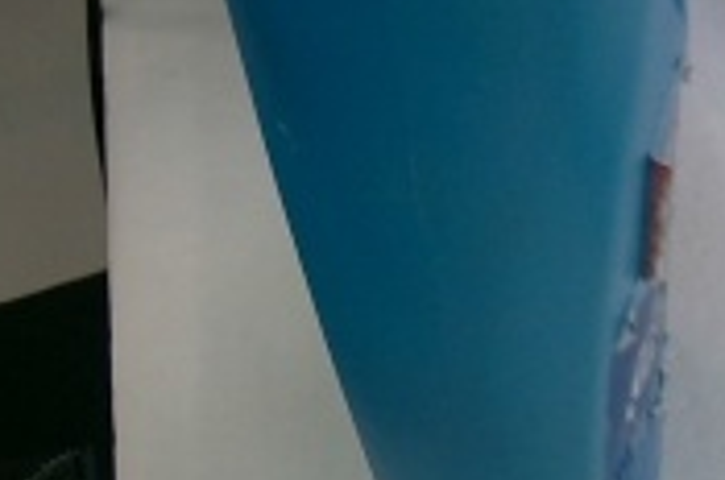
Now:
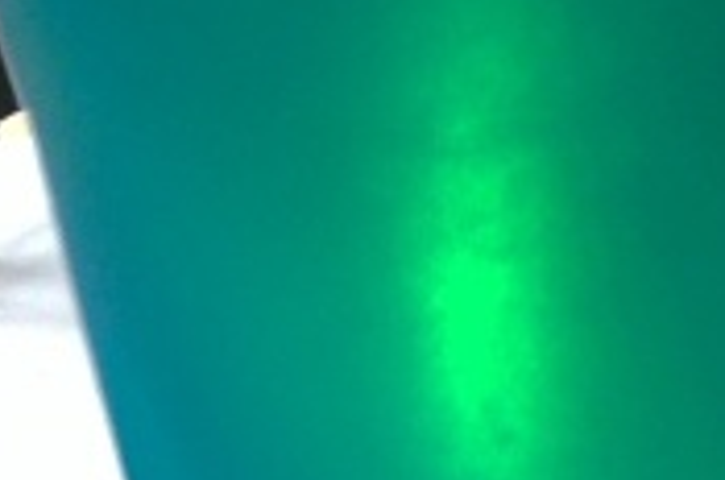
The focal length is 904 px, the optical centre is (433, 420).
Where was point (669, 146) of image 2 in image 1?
out of view
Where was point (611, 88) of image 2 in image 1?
out of view
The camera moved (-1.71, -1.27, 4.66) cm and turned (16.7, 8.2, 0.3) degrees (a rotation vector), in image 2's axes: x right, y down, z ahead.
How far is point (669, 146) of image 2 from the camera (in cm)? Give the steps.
Same point in image 1: out of view, so can't triangulate
Estimated depth ≈ 3.9 cm
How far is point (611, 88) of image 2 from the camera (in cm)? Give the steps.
Same point in image 1: out of view, so can't triangulate
Estimated depth ≈ 3.8 cm
